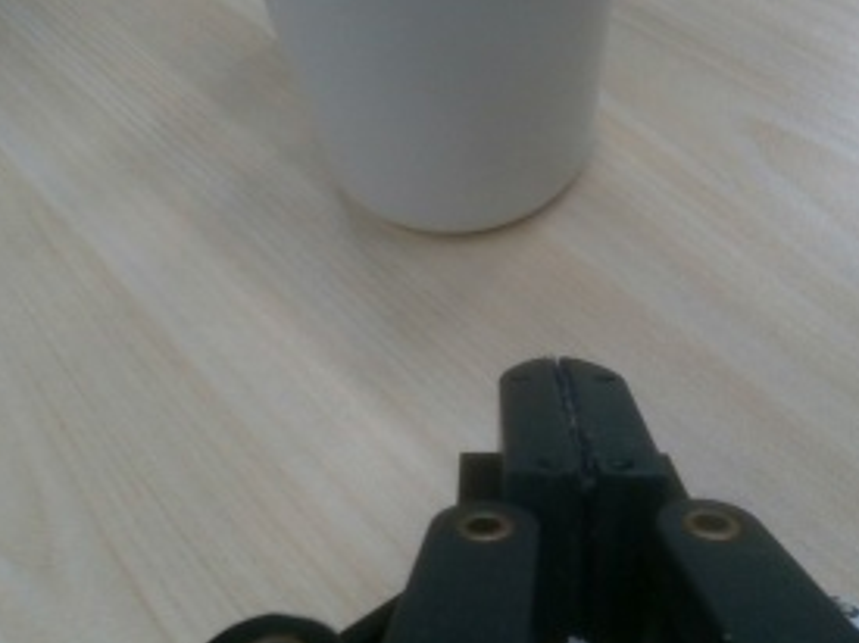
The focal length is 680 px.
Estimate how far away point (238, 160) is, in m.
0.180
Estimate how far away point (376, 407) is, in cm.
14.6
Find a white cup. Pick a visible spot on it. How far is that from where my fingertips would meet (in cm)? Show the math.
Where the fingertips would meet: pixel (545, 420), depth ~ 11.2 cm
White cup: pixel (445, 79), depth ~ 12.1 cm
Forward = object depth - fingertip depth = 12.1 - 11.2 = 0.9 cm
Right of the fingertips ~ -1.7 cm
Down from the fingertips ~ -6.0 cm
Straight-line distance = sqrt(forward**2 + right**2 + down**2) = sqrt(0.9**2 + (-1.7)**2 + (-6.0)**2) = 6.3 cm
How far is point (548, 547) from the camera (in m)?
0.079
